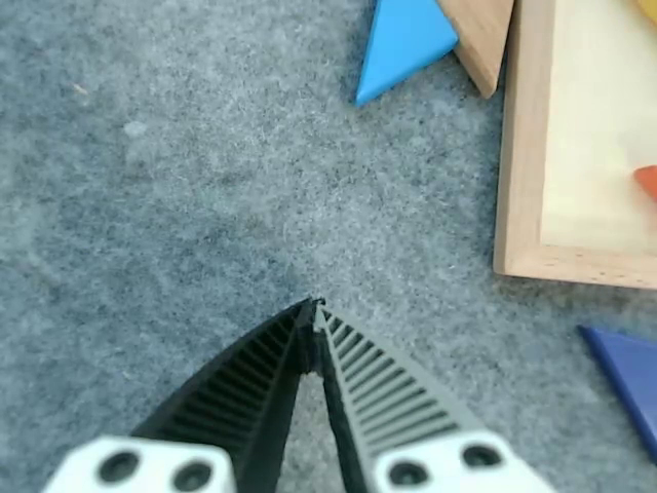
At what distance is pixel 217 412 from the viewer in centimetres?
8.8

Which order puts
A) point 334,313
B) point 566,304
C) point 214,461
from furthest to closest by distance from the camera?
point 566,304, point 334,313, point 214,461

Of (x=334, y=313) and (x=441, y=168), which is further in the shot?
(x=441, y=168)

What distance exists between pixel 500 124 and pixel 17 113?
0.461 feet

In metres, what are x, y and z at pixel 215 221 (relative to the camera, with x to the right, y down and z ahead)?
(-0.033, -0.007, 0.135)

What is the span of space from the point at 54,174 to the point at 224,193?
0.159 ft

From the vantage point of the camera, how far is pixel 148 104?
0.135m

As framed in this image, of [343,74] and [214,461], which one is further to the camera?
[343,74]

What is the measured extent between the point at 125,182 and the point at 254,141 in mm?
39

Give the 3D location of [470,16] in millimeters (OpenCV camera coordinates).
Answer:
(40, -64, 131)

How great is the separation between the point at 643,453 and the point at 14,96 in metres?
0.209

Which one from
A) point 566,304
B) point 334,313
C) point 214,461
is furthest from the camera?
point 566,304

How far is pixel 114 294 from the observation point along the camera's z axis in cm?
13.3

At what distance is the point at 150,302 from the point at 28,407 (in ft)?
0.146

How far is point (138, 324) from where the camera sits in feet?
0.437

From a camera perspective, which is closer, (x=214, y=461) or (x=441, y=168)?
(x=214, y=461)

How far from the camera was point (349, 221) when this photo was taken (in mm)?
136

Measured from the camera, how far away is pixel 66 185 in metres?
0.134

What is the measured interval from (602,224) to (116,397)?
0.486ft

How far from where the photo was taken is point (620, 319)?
5.38 inches

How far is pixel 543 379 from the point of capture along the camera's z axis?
13.5 cm

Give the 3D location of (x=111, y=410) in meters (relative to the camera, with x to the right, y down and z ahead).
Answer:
(-0.061, 0.046, 0.132)

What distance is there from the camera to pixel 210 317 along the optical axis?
0.134 m
